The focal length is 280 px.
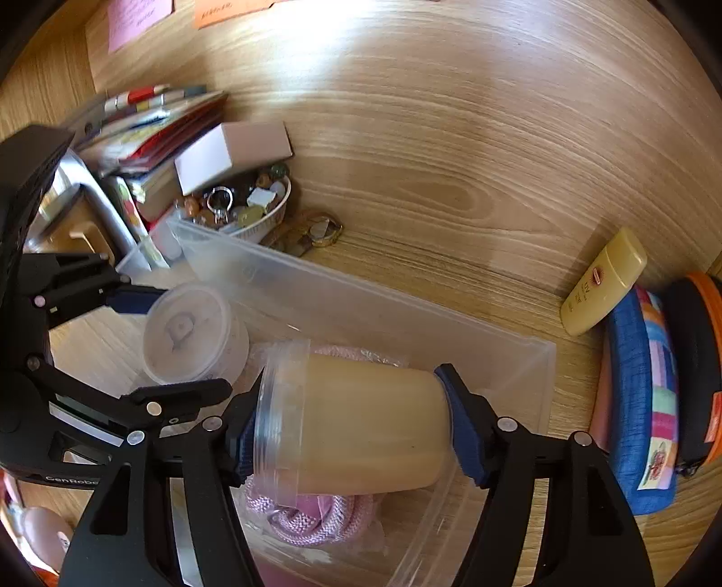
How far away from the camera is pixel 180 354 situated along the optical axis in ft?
0.416

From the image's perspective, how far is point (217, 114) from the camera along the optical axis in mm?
192

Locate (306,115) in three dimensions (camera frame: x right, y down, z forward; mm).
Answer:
(-40, -148, 186)

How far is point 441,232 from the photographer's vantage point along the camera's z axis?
227 mm

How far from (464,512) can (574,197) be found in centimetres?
22.9

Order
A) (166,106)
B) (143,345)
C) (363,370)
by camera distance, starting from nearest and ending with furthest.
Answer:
(363,370) < (143,345) < (166,106)

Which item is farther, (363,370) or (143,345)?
(143,345)

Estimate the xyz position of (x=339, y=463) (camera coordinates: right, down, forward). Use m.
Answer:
(-0.005, 0.051, 0.076)

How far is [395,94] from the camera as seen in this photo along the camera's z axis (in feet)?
0.501

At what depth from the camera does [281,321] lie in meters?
0.196

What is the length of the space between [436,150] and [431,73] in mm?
59

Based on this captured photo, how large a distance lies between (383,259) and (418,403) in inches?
6.47

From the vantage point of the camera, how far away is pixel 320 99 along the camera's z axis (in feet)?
0.564

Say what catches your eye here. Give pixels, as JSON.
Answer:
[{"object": "clear lid", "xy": [283, 421]}, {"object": "yellow bottle", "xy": [605, 280]}, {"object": "blue pouch", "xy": [640, 406]}, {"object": "black-orange case", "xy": [695, 361]}, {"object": "pink coiled cord", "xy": [307, 519]}]

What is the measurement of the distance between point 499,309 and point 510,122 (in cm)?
14.6

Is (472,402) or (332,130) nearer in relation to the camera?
(472,402)

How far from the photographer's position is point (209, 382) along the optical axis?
0.118 metres

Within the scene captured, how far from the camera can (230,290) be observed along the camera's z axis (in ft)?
0.689
